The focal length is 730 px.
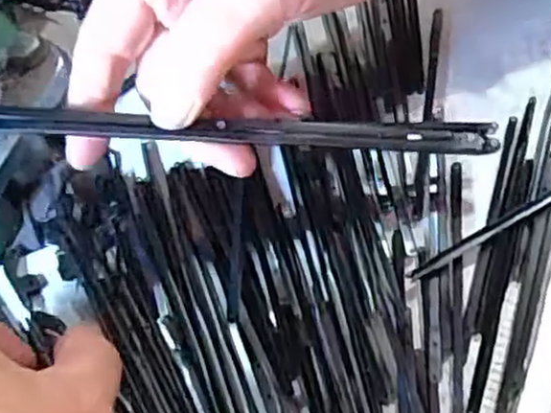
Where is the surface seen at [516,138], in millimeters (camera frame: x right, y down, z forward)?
(93, -26, 274)

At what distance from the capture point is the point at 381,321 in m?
0.25

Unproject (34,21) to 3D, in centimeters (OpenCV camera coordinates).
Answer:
(-10.8, -8.3, 33.7)

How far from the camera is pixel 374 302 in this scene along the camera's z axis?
0.25m

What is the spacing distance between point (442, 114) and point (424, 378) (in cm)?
10.7

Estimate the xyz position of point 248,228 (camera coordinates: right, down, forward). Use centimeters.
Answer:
(-1.0, 0.8, 27.0)

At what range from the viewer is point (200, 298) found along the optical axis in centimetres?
26.0

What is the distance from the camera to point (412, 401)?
9.28 inches

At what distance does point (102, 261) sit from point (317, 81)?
0.11 m

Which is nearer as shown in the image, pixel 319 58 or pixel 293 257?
pixel 293 257

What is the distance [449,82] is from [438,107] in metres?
0.01

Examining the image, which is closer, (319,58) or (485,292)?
(485,292)

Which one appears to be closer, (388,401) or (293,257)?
(388,401)

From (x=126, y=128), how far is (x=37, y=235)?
74mm

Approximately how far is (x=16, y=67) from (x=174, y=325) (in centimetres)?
11.5

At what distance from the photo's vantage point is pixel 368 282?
256 millimetres

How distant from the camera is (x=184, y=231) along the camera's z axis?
27.4cm

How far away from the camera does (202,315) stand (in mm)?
256

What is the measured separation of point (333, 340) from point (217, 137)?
0.08 meters

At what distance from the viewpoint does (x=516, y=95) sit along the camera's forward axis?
283mm

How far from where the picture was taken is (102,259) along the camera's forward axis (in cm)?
27.6

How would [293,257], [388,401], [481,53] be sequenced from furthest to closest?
1. [481,53]
2. [293,257]
3. [388,401]

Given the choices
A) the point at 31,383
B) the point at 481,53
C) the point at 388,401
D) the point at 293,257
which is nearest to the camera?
the point at 31,383
